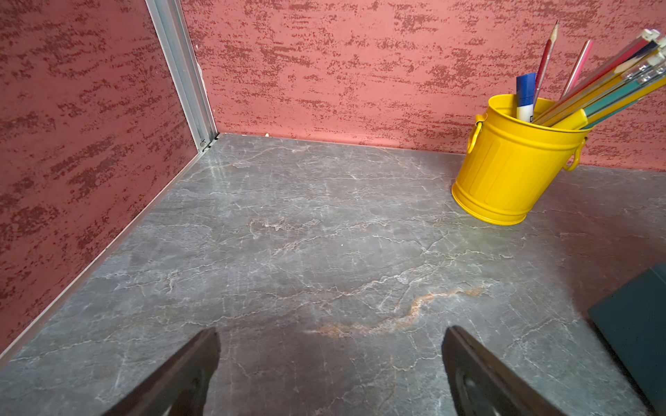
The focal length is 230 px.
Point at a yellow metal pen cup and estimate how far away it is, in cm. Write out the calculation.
Location: (519, 153)
Endpoints: (490, 222), (533, 124)
Size in pixels = √((533 − 490)² + (222 − 124)²) = 107 px
Real size ≈ 11.3 cm
Distance = focal length × real size ÷ size in pixels = 230 × 11.3 ÷ 107 = 24.3 cm
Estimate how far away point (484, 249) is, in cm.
26.0
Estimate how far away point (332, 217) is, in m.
0.29
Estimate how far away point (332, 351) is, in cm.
18.2
